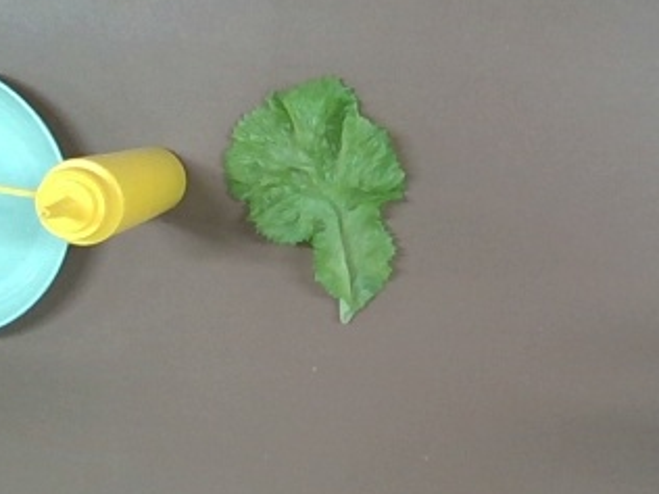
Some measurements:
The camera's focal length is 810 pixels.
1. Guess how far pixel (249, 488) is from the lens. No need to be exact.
625 mm
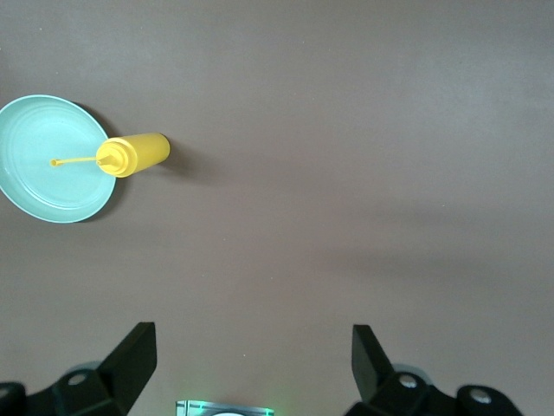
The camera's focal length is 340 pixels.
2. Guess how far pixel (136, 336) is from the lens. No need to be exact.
132 mm
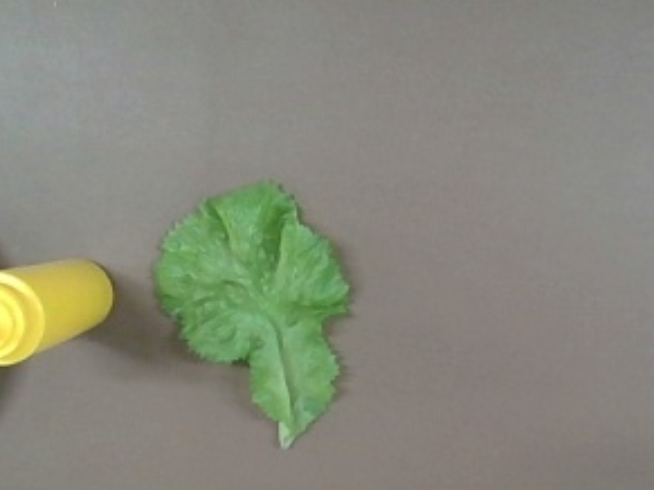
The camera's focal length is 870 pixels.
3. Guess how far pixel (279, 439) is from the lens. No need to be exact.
576 mm
